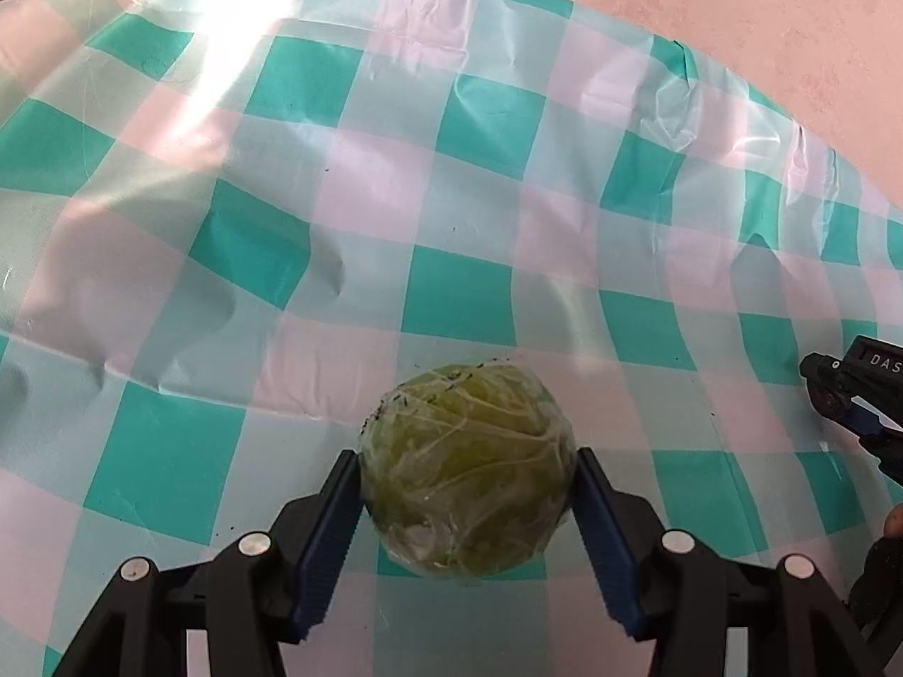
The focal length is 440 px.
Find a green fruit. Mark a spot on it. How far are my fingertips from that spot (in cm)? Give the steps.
Where the fingertips would meet: at (468, 464), depth ≈ 13.1 cm
Green fruit: at (468, 452), depth ≈ 9.1 cm
Forward = object depth − fingertip depth = 9.1 − 13.1 = -4.0 cm
Right of the fingertips ≈ 0.0 cm
Down from the fingertips ≈ -1.3 cm
Total distance = √(forward² + right² + down²) = √((-4.0)² + 0.0² + (-1.3)²) = 4.2 cm
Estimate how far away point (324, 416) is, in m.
0.16
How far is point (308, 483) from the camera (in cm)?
13.8
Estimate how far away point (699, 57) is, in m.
0.22
